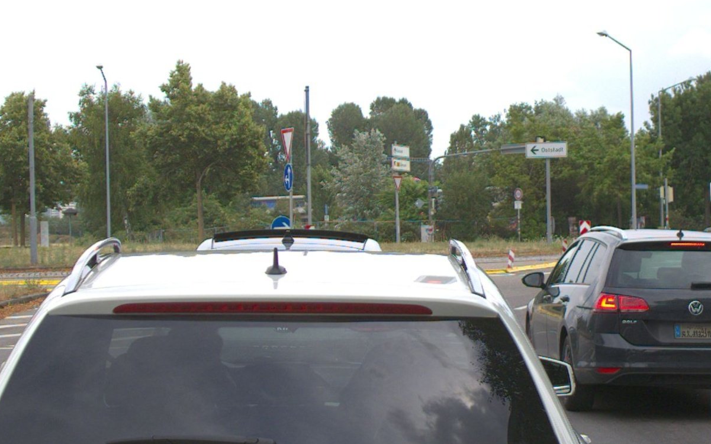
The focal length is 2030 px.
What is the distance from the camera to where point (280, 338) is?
4529 millimetres

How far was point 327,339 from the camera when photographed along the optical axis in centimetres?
453

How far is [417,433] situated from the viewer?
176 inches

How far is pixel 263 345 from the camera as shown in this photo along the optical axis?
4.46 m

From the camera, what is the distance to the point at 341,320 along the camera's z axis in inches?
181
